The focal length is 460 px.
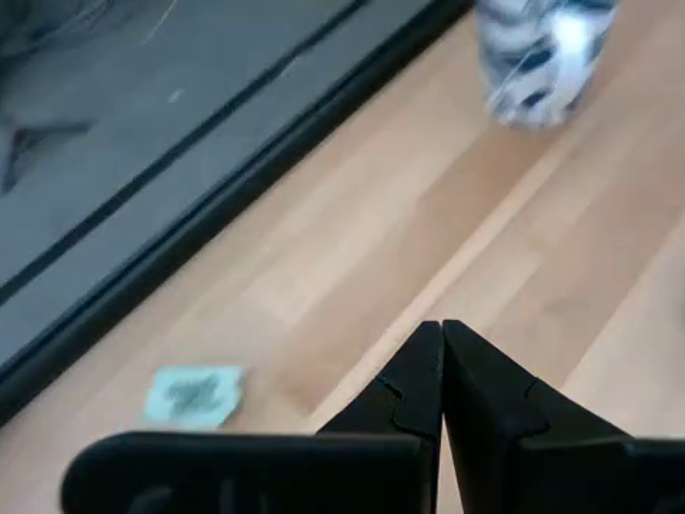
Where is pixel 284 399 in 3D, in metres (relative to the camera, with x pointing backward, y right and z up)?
(-0.258, -0.031, -0.078)

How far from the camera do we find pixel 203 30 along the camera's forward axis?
185.8 cm

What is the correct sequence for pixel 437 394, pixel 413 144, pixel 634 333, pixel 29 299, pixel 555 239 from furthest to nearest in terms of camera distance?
pixel 29 299 → pixel 413 144 → pixel 555 239 → pixel 634 333 → pixel 437 394

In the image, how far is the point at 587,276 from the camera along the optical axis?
25.1 cm

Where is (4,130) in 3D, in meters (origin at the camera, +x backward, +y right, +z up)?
(-1.769, -1.199, 0.451)

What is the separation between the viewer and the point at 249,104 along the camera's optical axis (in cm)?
156.1

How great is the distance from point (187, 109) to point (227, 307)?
4.855 feet

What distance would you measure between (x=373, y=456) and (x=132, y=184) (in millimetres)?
1569

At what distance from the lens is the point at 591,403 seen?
0.714 ft

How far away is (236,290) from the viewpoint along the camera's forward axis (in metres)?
0.303

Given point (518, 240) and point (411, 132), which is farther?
point (411, 132)

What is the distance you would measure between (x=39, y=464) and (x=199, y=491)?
0.981 feet

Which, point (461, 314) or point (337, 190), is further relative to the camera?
point (337, 190)

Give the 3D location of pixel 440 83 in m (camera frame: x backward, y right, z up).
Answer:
(-0.359, 0.077, 0.137)

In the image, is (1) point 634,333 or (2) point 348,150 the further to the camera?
(2) point 348,150

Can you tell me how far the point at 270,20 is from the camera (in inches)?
71.22

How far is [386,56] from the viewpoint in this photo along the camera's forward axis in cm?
37.0

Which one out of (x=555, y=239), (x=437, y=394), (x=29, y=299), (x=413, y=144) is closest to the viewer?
(x=437, y=394)

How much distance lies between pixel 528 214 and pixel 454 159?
0.067m

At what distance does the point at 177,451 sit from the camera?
1.47 inches

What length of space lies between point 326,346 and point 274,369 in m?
0.032

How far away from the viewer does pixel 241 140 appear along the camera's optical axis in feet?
4.859

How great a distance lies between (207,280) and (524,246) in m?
0.203
